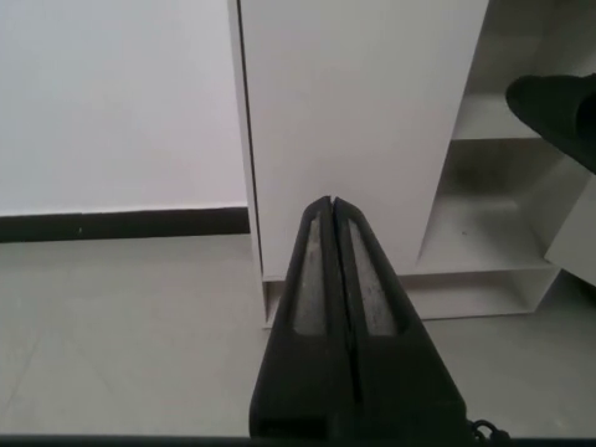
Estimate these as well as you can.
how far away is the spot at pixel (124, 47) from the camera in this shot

558 millimeters

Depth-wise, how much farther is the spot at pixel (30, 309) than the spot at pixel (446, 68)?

251 millimeters

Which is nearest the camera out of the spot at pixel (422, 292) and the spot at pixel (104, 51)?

the spot at pixel (104, 51)

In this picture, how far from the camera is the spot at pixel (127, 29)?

545 millimeters

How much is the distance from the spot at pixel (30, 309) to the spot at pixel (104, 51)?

411 millimeters

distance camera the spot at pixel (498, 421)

523 millimeters

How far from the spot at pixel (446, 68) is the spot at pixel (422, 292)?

379 millimeters

